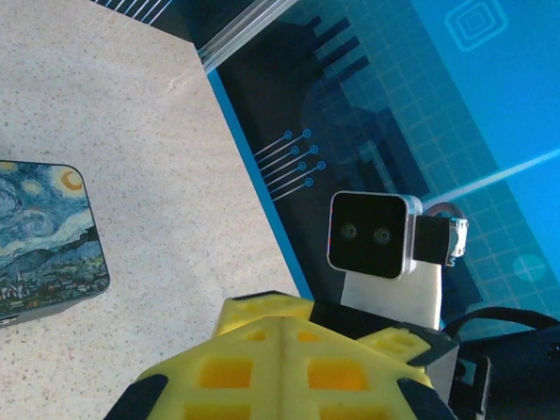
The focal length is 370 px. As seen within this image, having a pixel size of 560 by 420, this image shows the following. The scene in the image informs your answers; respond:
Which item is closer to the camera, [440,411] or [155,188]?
[440,411]

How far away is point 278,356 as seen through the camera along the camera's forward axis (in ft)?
0.232

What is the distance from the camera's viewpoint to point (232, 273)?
59.0 cm

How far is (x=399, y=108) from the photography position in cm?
66.2

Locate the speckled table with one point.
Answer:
(145, 147)

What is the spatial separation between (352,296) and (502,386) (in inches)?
3.73

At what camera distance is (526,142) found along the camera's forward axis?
0.574m

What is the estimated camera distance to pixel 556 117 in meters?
0.552

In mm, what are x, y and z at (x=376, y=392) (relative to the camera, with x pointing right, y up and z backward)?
(16, -30, -60)

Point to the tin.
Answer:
(27, 236)

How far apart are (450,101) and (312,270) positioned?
1.355ft

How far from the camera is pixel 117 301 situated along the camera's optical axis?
41.4 centimetres

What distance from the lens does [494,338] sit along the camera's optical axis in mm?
220

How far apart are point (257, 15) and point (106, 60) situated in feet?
1.124

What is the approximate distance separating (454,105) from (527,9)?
16.8 centimetres

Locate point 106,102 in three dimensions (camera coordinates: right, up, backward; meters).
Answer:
(-0.251, 0.156, -0.521)

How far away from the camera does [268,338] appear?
7.8cm

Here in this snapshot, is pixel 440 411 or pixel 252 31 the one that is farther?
pixel 252 31
